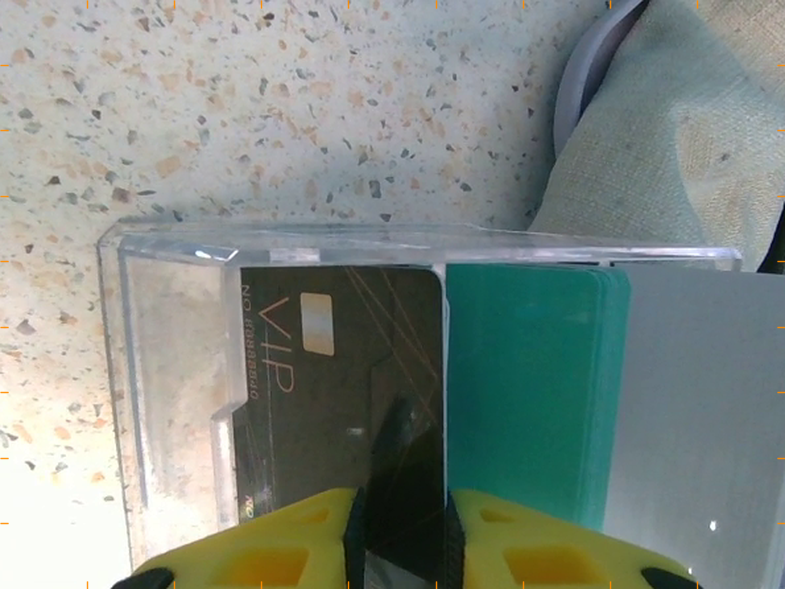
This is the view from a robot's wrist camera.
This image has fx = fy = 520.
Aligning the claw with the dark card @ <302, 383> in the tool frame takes 0.02 m to the left and 0.02 m up.
